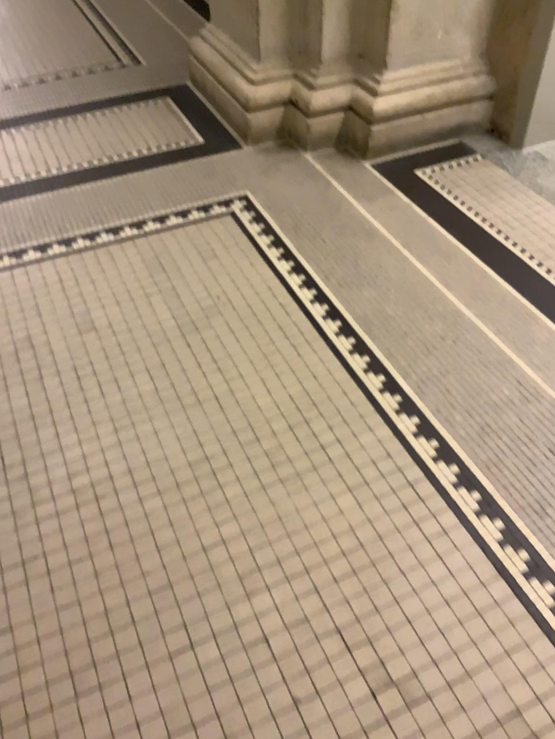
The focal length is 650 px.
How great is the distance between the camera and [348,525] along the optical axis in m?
1.42

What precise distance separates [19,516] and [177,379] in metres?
0.51

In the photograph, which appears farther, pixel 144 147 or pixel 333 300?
pixel 144 147

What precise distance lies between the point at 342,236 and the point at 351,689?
1.46 m

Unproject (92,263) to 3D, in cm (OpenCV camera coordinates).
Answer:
(-60, -35, 213)

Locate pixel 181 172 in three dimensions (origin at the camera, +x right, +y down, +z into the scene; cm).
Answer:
(-38, -77, 255)

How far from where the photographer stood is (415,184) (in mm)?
2460

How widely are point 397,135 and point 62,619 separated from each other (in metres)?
2.04

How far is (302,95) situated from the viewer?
2538mm

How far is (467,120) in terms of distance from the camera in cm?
256

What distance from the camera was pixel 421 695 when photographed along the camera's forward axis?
117cm

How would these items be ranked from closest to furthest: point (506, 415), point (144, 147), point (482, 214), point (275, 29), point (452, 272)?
point (506, 415)
point (452, 272)
point (482, 214)
point (275, 29)
point (144, 147)

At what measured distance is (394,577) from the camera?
52.6 inches

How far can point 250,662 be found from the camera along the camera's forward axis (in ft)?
4.00

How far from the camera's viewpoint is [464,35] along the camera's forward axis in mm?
2418

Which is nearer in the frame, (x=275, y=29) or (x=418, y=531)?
(x=418, y=531)

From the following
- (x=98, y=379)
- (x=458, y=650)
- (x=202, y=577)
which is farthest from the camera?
(x=98, y=379)

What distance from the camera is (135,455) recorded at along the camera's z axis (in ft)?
5.12

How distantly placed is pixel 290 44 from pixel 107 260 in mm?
1147

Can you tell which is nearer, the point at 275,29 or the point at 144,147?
the point at 275,29

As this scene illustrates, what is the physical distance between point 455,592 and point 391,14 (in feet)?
6.35

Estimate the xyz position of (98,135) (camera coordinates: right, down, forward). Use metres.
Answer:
(-0.77, -1.01, 2.79)

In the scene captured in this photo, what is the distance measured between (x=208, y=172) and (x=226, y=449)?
54.2 inches
